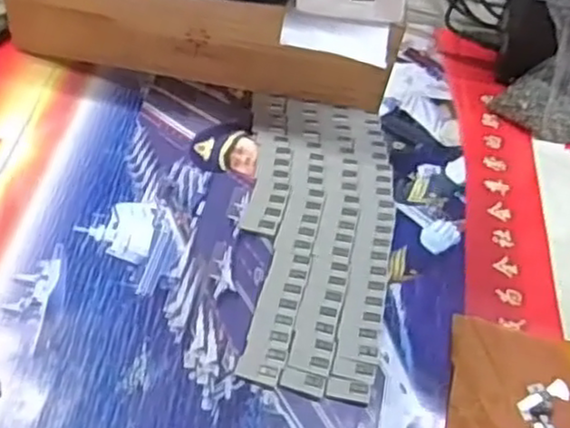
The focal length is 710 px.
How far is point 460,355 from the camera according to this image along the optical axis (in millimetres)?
497

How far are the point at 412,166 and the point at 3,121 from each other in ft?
1.135

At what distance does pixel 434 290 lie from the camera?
0.535 metres

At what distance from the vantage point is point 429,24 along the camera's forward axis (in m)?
0.748

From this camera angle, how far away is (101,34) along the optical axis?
0.617m

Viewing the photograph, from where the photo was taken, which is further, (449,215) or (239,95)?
(239,95)

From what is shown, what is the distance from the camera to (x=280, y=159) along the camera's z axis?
1.946ft

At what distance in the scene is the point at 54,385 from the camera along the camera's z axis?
44.9 cm

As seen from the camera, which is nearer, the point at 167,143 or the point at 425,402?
the point at 425,402

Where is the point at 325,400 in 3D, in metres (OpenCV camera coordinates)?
(0.026, 0.118, 0.465)

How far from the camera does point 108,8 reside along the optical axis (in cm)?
58.8

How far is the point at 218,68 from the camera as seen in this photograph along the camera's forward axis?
63.6 centimetres

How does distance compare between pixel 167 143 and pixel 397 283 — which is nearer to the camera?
pixel 397 283

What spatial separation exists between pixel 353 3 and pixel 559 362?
0.302 meters

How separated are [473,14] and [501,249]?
311 millimetres

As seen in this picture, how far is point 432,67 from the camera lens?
0.707 m

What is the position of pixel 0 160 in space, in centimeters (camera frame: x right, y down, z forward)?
(-22.3, -4.2, 55.1)

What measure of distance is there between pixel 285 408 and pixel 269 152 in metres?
0.223

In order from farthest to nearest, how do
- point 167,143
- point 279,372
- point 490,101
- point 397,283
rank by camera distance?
point 490,101, point 167,143, point 397,283, point 279,372

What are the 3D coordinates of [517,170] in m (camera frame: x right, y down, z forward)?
(0.205, -0.039, 0.631)

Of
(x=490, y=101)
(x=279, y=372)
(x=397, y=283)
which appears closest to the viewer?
(x=279, y=372)

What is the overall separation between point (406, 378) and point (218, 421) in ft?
0.418

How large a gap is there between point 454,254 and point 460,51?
25.7 cm
